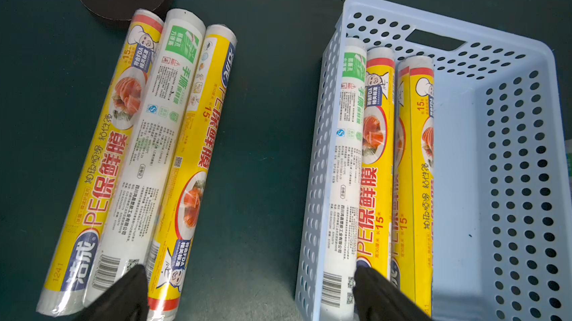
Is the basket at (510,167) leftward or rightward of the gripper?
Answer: Right
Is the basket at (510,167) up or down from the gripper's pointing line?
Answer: Down
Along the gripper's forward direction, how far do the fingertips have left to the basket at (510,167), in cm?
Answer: 17.5 centimeters
